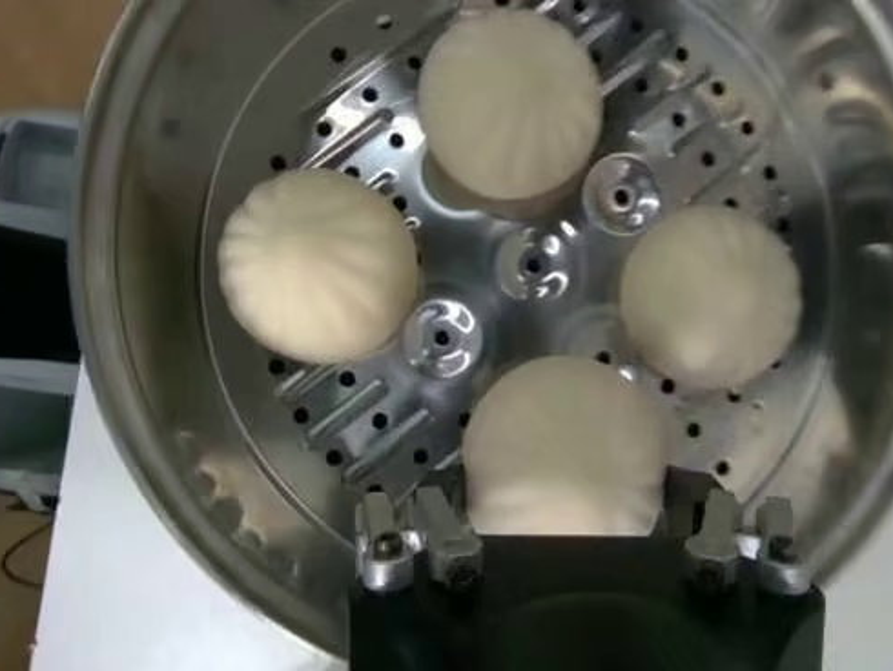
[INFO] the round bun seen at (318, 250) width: 7 centimetres
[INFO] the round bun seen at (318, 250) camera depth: 21 centimetres
